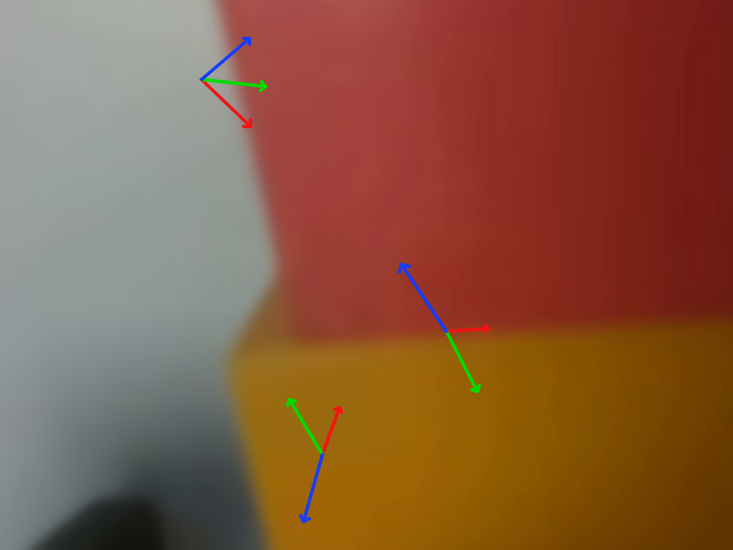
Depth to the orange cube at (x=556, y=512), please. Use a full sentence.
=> The distance between the camera and the orange cube at (x=556, y=512) comes out to 89 mm.
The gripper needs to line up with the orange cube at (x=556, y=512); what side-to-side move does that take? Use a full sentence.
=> To be in line with the orange cube at (x=556, y=512), the fingertips should slide 2 mm to the left.
